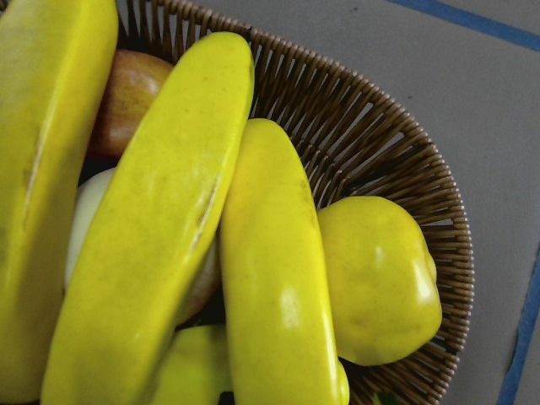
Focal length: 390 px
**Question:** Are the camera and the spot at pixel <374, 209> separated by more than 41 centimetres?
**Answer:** no

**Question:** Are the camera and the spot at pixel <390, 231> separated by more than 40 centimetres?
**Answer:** no

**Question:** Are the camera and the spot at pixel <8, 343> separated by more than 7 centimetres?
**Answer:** yes

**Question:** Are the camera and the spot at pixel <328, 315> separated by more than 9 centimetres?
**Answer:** yes

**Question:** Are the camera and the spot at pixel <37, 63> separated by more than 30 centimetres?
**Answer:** no

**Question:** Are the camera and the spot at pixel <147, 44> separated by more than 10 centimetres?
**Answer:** yes

